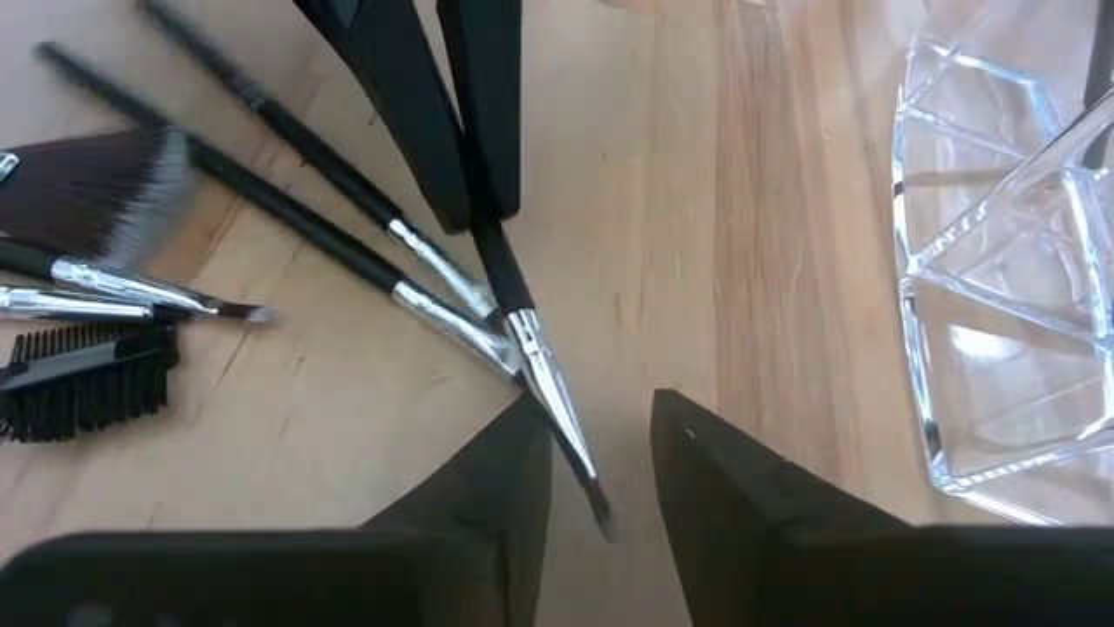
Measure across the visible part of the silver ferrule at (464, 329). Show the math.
Physical size ≈ 2.9 cm
Edges: (396, 284), (519, 366)
Apparent size = √((519 - 396)² + (366 - 284)²) = 148 px
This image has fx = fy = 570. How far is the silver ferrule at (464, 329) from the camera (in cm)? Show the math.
Depth = focal length · physical size / apparent size = 570 · 2.9 / 148 = 11.2 cm
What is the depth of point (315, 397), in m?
0.101
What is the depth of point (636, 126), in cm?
14.9
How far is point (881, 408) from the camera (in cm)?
12.5
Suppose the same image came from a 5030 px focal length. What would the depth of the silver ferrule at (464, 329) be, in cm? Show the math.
Depth = focal length · physical size / apparent size = 5030 · 2.9 / 148 = 98.6 cm
